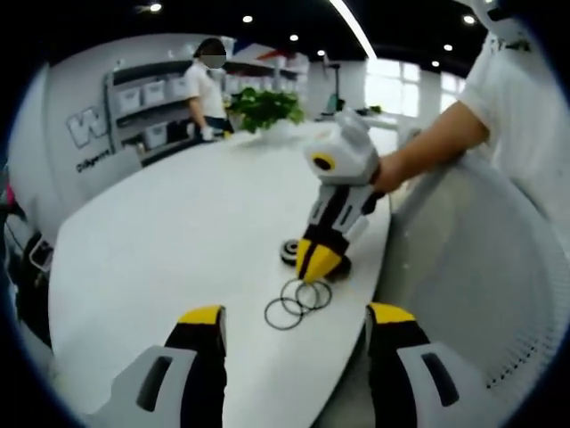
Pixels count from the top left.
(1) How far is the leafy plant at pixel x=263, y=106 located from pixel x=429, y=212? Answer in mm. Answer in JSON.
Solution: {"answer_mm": 797}
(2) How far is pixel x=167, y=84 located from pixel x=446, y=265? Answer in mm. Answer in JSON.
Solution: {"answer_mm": 2547}
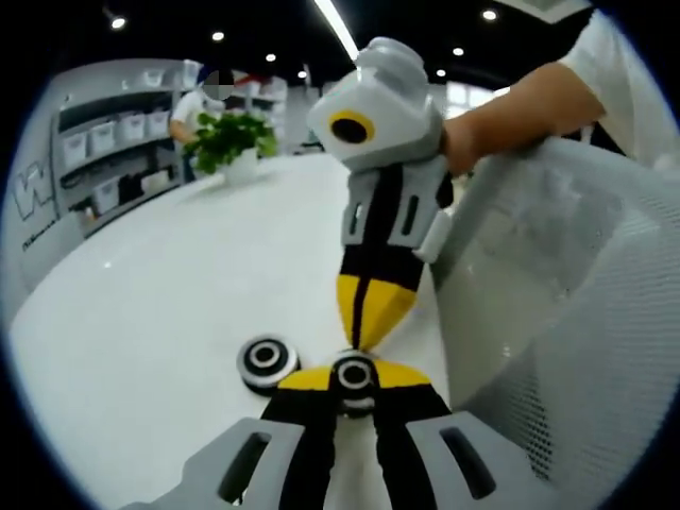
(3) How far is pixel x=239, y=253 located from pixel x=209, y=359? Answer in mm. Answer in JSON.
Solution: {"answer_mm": 177}
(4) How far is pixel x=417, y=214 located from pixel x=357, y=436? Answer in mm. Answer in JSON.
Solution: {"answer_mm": 137}
